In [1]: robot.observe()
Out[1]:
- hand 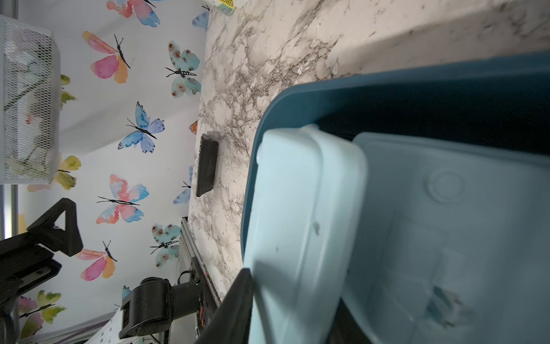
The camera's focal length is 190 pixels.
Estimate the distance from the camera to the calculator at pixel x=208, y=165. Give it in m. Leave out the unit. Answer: 0.422
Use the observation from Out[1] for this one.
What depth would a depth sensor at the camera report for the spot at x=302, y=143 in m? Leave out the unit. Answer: 0.075
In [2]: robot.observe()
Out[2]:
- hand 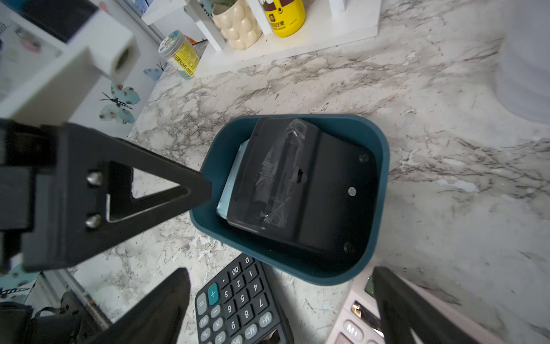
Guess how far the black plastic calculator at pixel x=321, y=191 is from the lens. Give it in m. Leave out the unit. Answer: 0.189
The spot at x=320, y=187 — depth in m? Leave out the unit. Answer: 0.189
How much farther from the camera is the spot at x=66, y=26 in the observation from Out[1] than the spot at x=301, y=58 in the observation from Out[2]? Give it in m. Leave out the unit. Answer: 0.076
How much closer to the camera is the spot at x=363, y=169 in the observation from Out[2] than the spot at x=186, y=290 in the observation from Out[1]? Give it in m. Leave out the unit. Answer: 0.221
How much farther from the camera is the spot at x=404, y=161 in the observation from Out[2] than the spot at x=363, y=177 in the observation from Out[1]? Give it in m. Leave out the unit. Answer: 0.171
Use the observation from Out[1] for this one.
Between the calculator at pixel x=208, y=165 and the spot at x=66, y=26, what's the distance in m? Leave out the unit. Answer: 0.475
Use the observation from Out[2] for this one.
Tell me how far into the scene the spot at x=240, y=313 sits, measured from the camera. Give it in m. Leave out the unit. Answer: 0.231
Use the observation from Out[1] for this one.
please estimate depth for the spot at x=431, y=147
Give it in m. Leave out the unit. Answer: 0.075
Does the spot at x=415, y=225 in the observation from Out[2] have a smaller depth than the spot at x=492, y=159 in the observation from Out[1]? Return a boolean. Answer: false
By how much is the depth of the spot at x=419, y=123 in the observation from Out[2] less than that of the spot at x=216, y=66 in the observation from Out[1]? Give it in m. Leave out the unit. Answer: 0.248
